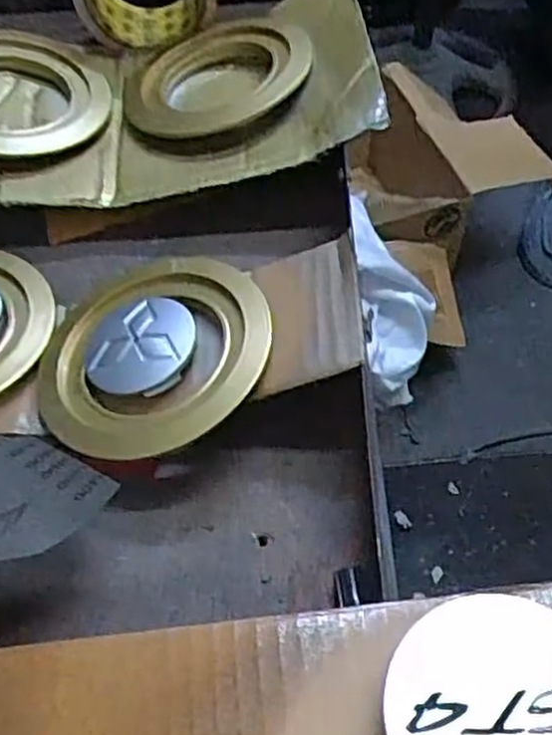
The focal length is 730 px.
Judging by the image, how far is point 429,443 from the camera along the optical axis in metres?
1.080

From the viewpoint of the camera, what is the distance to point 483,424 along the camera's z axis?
1087mm

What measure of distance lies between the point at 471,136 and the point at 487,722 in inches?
44.14

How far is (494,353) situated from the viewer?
3.740 ft

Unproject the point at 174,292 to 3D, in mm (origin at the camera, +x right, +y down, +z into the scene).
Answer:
(-52, -38, 387)

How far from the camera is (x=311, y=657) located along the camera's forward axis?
0.808 ft

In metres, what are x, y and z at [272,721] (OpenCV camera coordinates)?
(-0.001, 0.119, 0.235)

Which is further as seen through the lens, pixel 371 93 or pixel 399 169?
pixel 399 169

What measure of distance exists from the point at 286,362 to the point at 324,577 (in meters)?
0.100

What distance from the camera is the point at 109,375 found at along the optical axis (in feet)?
1.179

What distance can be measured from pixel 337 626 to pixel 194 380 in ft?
0.480

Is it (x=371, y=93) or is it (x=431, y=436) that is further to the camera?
(x=431, y=436)

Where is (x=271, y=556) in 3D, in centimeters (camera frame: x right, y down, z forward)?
(-0.2, 8.8, 33.1)

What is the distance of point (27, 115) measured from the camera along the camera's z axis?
48.5 centimetres

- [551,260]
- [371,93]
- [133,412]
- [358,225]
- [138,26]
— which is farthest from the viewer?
[551,260]

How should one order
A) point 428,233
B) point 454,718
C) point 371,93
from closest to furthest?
point 454,718 < point 371,93 < point 428,233

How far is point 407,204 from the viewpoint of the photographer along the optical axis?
3.519 ft

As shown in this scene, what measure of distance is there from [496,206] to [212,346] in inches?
39.71

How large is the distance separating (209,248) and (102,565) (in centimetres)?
19.7

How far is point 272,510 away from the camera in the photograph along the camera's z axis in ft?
1.136

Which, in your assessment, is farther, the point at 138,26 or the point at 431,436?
the point at 431,436

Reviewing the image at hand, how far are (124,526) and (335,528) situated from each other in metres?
0.100

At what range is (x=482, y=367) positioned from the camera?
112.8 centimetres
